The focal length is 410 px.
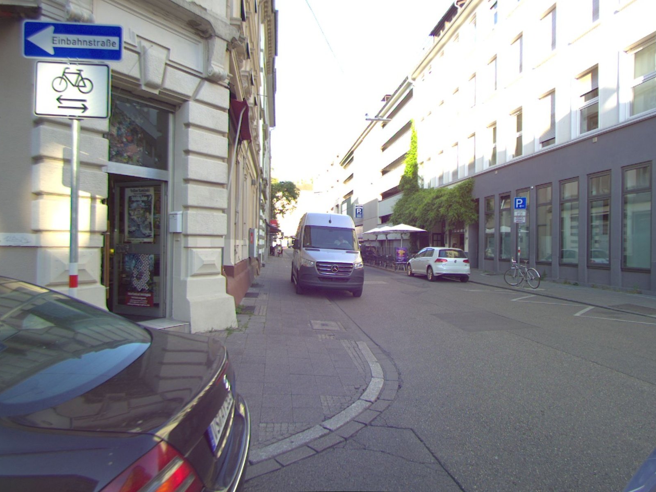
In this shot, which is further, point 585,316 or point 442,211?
point 442,211

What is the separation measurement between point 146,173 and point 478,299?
856 cm

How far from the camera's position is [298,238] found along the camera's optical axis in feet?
41.6

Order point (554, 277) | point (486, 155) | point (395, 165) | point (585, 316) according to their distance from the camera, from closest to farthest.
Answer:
point (585, 316) → point (554, 277) → point (486, 155) → point (395, 165)

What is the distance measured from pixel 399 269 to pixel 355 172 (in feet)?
118

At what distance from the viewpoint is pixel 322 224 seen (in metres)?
12.9

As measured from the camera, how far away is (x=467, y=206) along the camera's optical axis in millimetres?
22308

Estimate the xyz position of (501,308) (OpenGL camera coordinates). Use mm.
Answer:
(3983, -1381, -9191)

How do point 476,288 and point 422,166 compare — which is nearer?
point 476,288

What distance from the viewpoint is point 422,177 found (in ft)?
102

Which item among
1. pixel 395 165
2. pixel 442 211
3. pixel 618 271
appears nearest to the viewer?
pixel 618 271

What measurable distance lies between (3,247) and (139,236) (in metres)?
1.98

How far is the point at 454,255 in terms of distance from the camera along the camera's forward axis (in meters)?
16.9

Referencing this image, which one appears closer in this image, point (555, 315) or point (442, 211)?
point (555, 315)

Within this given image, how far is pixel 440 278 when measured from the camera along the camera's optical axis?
17.9 m

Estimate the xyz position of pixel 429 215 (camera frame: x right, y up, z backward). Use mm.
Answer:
(6345, 1828, -25154)

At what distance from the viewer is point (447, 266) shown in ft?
54.7

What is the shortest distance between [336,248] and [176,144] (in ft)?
21.1

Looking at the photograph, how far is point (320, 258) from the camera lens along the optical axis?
1156 centimetres

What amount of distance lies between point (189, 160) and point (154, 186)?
2.77 ft

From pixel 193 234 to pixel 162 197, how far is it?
0.73m

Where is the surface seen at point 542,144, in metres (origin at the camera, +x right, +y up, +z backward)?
(9.09, 4.13, -16.80)

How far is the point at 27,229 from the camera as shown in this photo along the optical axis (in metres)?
4.95
